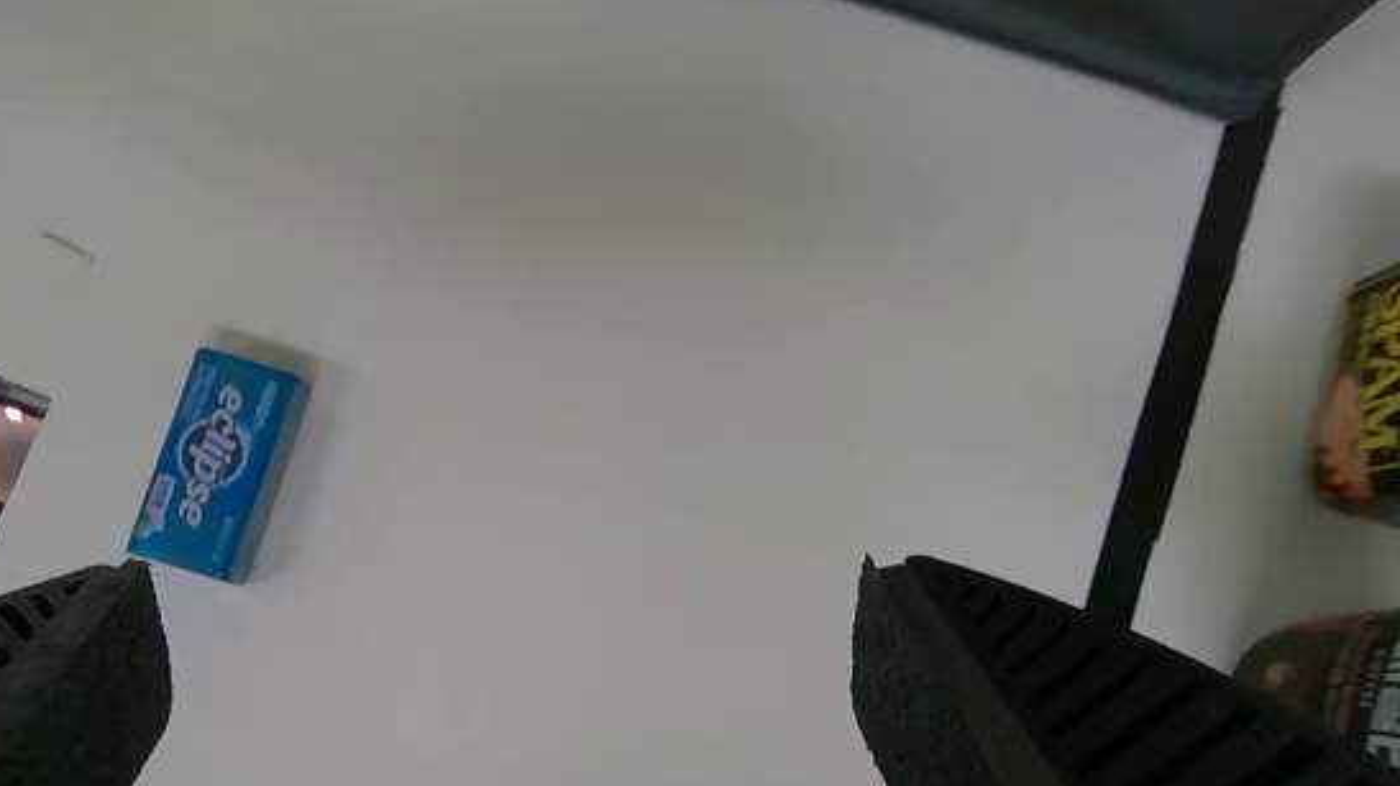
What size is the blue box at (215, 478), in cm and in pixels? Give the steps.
True size ≈ 7.5 cm
Edge pixels: (186, 566), (254, 362)
Apparent size = √((254 − 186)² + (566 − 362)²) = 215 px
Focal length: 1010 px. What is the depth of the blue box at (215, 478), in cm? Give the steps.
Distance = focal length × true size ÷ apparent size = 1010 × 7.5 ÷ 215 = 35.2 cm
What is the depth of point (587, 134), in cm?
39.0
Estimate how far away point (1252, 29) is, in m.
0.358
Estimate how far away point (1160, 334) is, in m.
0.383
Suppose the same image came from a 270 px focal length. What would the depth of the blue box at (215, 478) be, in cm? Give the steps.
Distance = focal length × true size ÷ apparent size = 270 × 7.5 ÷ 215 = 9.4 cm
